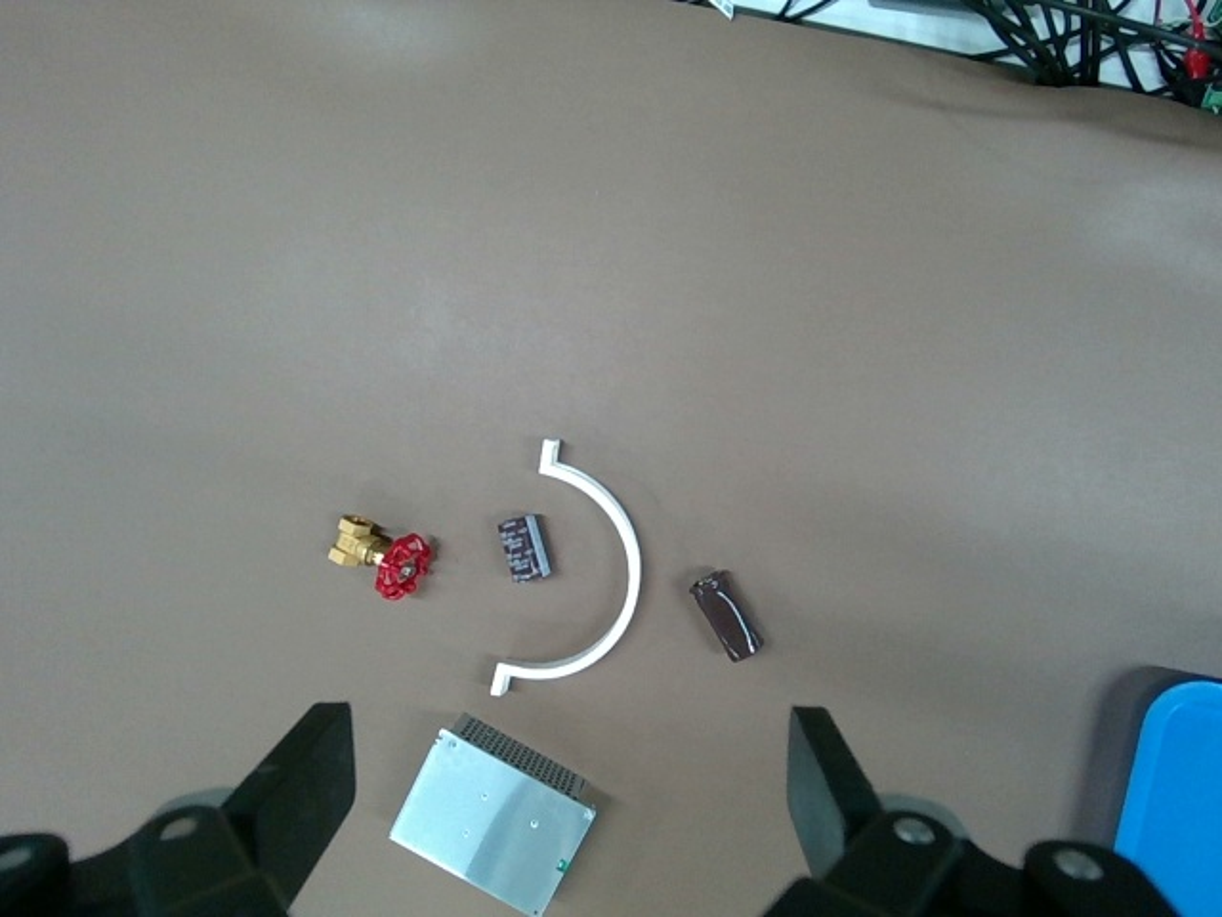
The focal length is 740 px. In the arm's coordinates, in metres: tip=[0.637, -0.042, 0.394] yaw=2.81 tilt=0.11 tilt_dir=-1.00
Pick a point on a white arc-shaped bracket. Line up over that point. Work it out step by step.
White arc-shaped bracket: pixel (510, 669)
Where the gripper would land: (652, 538)
Gap right in the image ~ -0.107 m
Gap up in the image ~ -0.095 m
Image right, in the arm's axes = (cos(yaw), sin(yaw)) = (cos(2.81), sin(2.81)) = (-0.946, 0.326)
Image up, in the arm's axes = (-sin(yaw), cos(yaw)) = (-0.326, -0.946)
Move = gap right * image right + gap up * image up = -0.107 * (-0.946, 0.326) + (-0.095) * (-0.326, -0.946) = (0.132, 0.055) m
Target = tip + move = (0.637, -0.042) + (0.132, 0.055) = (0.769, 0.013) m
Distance to move = sqrt(0.132**2 + 0.055**2) = 0.143 m
Already lined up (within 0.02 m)? 0.143 >= 0.02, so no
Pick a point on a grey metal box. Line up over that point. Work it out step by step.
Grey metal box: pixel (493, 812)
Where the gripper would land: (652, 538)
Gap right in the image ~ -0.120 m
Gap up in the image ~ -0.199 m
Image right, in the arm's axes = (cos(yaw), sin(yaw)) = (cos(2.81), sin(2.81)) = (-0.946, 0.326)
Image up, in the arm's axes = (-sin(yaw), cos(yaw)) = (-0.326, -0.946)
Move = gap right * image right + gap up * image up = -0.120 * (-0.946, 0.326) + (-0.199) * (-0.326, -0.946) = (0.178, 0.149) m
Target = tip + move = (0.637, -0.042) + (0.178, 0.149) = (0.815, 0.107) m
Distance to move = sqrt(0.178**2 + 0.149**2) = 0.232 m
Already lined up (within 0.02 m)? 0.232 >= 0.02, so no
